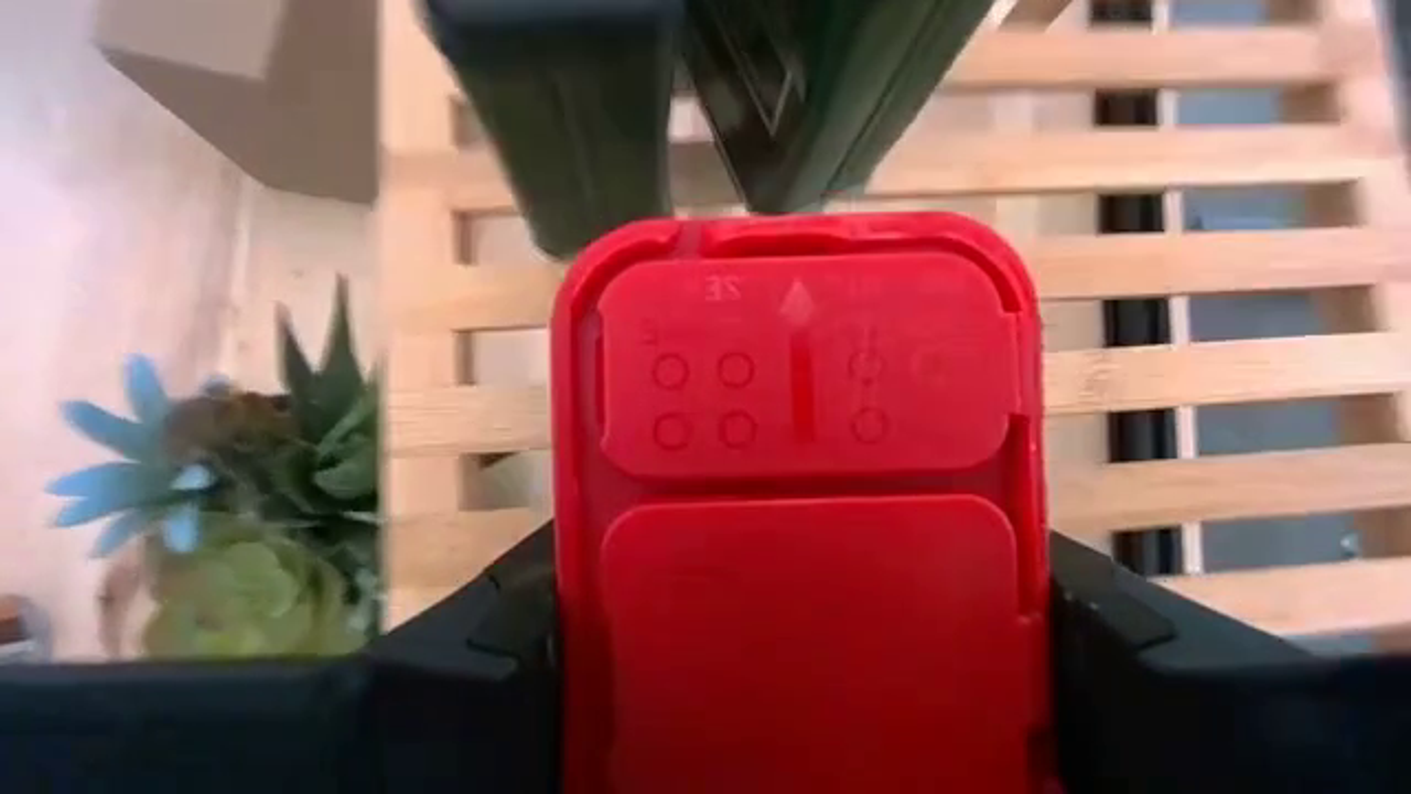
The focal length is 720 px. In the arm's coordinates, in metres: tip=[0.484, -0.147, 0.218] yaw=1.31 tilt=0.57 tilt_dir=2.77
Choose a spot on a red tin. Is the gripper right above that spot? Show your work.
Red tin: at (799, 442)
Where the gripper would land: (770, 519)
Offset right in the picture: about -0.005 m, ignoring height (the point only appears right of the landing spot because of the viewpoint)
Offset up in the picture: about 0.006 m
Picture right, in the arm's axes = (cos(yaw), sin(yaw)) = (cos(1.31), sin(1.31)) = (0.258, 0.966)
Picture up, in the arm's axes = (-sin(yaw), cos(yaw)) = (-0.966, 0.258)
Move = offset right * picture right + offset up * picture up = -0.005 * (0.258, 0.966) + 0.006 * (-0.966, 0.258) = (-0.007, -0.003) m
New position = tip + move = (0.484, -0.147) + (-0.007, -0.003) = (0.477, -0.150) m
Length of the move = sqrt((-0.007)^2 + (-0.003)^2) = 0.008 m
Lined up (within 0.02 m)? 0.008 < 0.02, so yes
